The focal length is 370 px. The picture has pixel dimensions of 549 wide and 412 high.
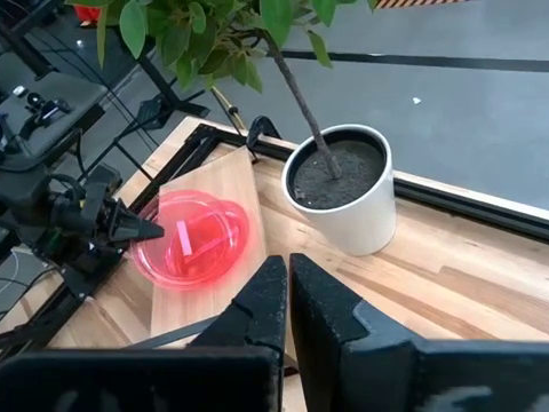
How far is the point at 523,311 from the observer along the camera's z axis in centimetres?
40.8

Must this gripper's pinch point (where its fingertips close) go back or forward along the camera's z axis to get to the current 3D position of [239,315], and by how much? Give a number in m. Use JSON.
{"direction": "back", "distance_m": 0.042}

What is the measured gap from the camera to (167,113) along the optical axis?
2823 mm

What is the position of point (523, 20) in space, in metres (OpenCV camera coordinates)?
(1.226, -0.921, 1.909)

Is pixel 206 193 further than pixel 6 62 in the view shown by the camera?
No

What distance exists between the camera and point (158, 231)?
548 mm

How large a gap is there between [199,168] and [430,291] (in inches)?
18.00

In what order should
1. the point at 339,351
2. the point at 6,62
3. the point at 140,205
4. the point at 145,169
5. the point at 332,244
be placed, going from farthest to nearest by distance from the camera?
the point at 6,62 > the point at 145,169 > the point at 140,205 > the point at 332,244 > the point at 339,351

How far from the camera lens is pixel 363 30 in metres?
2.458

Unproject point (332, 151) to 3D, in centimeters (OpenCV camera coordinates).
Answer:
(7.4, -7.0, 48.7)

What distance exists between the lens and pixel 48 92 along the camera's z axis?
1.068 m

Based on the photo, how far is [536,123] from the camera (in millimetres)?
1535

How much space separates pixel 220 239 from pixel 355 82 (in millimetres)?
1844

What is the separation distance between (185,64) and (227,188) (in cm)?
37.2

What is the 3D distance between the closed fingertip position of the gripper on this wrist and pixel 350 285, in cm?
41.4

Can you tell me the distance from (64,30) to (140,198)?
323.0 centimetres

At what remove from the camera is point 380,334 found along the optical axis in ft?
0.205

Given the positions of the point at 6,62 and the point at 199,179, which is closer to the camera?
the point at 199,179

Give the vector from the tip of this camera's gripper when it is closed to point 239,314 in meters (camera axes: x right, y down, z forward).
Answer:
(-0.010, 0.001, -0.041)

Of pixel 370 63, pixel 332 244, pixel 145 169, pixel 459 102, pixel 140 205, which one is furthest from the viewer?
pixel 370 63

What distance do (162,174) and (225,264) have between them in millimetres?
350

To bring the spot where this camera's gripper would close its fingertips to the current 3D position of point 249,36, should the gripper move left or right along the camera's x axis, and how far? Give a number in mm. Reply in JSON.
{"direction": "left", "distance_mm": 24}

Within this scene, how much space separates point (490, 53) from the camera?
1869 mm

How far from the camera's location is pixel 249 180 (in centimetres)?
63.7

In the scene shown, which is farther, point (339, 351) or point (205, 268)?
point (205, 268)

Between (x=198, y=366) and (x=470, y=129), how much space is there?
185.6cm

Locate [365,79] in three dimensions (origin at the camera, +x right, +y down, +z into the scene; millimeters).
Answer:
(515, -723, 2156)
